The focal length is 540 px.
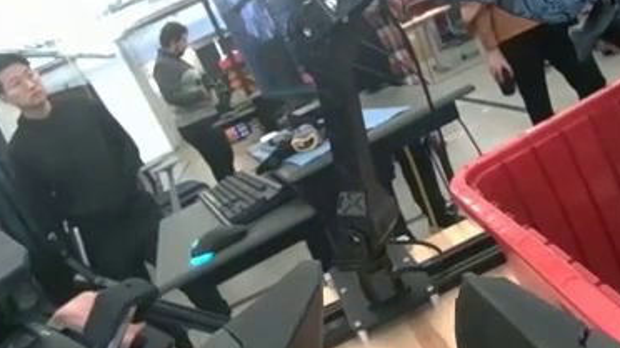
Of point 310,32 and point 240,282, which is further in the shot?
point 240,282

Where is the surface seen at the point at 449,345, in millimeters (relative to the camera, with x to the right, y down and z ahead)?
(164, 201, 618)

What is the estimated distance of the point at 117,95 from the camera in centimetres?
431.3

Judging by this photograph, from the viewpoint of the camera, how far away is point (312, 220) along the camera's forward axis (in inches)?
43.48

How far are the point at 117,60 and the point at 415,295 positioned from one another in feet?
13.29

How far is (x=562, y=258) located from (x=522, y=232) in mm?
52

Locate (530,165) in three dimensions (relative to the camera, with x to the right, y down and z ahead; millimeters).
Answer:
(218, -8, 521)

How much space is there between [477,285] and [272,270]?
3.419ft

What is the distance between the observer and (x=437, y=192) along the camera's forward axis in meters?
1.78

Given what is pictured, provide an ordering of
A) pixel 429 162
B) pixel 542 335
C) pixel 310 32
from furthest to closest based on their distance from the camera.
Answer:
pixel 429 162 → pixel 310 32 → pixel 542 335

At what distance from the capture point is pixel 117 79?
4293 mm

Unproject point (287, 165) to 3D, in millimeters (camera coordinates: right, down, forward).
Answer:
(-48, -18, 1209)

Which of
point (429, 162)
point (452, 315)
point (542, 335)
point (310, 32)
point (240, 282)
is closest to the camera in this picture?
point (542, 335)

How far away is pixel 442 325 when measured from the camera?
0.66 metres

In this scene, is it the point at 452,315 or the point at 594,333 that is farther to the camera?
the point at 452,315

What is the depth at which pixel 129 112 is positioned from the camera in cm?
435.9

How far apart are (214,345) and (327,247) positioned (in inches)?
42.68

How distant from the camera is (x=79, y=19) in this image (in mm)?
4146

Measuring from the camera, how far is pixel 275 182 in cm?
124.7

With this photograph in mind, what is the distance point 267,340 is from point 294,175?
3.459ft

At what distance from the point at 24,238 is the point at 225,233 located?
501 millimetres

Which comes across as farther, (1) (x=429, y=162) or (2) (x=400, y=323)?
(1) (x=429, y=162)

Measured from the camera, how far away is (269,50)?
119.3cm
